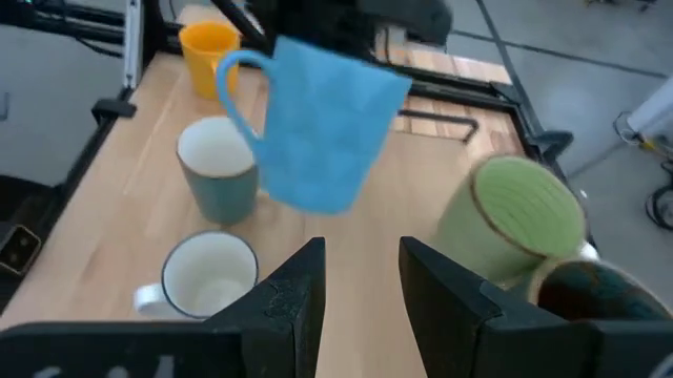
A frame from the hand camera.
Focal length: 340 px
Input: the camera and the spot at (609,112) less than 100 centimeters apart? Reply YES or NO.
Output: NO
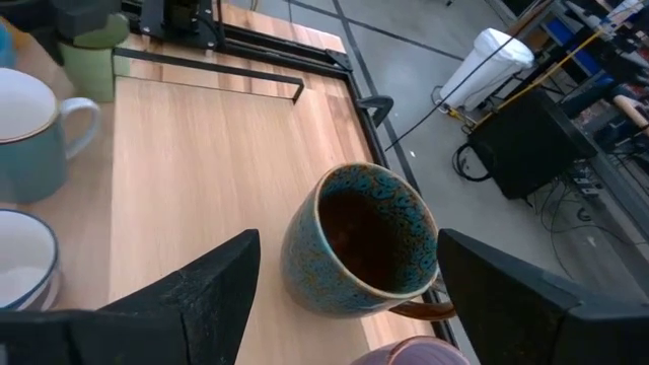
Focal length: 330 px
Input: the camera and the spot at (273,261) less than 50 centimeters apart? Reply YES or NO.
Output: YES
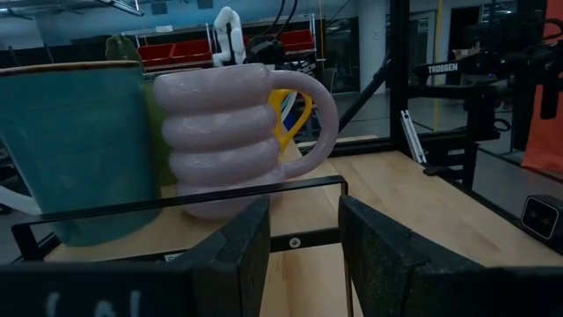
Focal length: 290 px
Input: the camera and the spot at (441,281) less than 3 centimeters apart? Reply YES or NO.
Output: NO
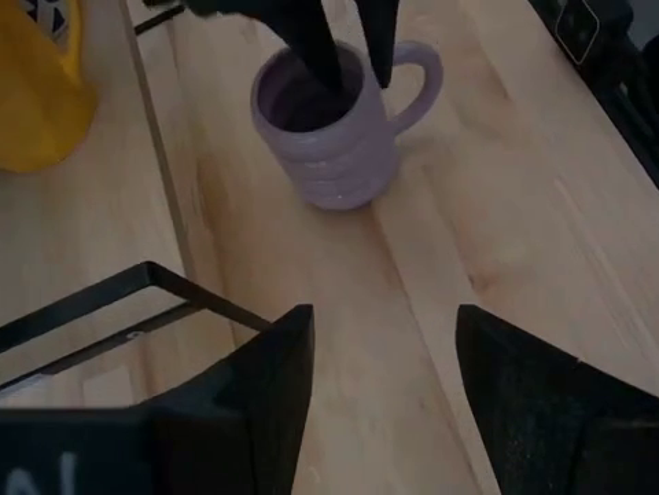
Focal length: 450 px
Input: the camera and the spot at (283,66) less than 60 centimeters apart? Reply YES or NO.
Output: YES
